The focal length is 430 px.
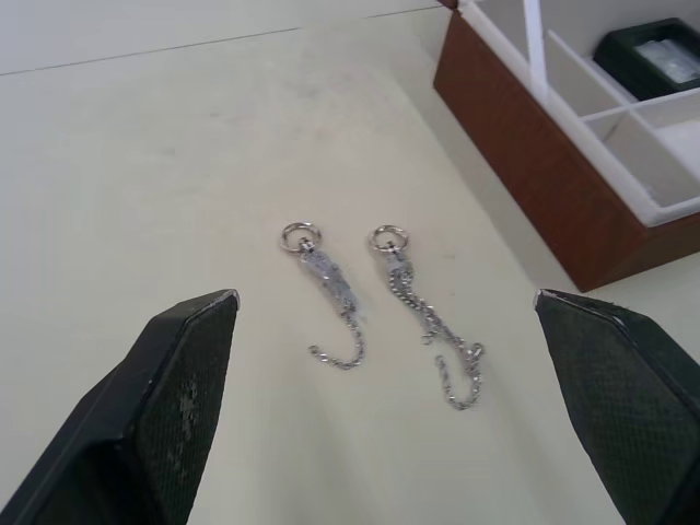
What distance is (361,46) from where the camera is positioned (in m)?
0.31

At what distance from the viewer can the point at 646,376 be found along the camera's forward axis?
0.06 metres

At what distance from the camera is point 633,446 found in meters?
0.07

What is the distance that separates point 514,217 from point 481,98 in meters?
0.07

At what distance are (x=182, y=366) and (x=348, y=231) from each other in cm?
16.5

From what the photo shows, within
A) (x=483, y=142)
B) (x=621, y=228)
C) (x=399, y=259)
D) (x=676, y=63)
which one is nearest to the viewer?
(x=621, y=228)

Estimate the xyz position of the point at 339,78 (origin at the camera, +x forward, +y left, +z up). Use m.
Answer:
(0.296, 0.007, 0.126)

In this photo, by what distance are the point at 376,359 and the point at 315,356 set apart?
2.7 cm

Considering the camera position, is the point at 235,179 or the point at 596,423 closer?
the point at 596,423

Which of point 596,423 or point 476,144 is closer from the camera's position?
point 596,423

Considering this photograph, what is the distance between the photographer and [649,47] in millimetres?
305

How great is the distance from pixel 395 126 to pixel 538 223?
0.348 ft

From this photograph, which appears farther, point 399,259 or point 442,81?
point 442,81

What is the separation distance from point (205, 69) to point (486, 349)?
0.846 ft

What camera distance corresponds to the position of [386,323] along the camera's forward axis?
7.98 inches

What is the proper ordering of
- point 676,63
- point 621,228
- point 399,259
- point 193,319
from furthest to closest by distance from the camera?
point 676,63
point 399,259
point 621,228
point 193,319

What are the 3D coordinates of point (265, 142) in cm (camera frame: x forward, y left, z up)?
(26.2, 5.1, 7.2)

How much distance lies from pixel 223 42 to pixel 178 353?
0.31 metres

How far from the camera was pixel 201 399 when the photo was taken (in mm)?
76

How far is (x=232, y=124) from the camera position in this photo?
0.27 meters

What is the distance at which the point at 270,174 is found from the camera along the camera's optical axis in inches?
9.76

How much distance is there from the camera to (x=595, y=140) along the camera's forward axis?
18.7cm

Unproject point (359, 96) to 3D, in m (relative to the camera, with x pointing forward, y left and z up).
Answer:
(0.286, -0.006, 0.109)
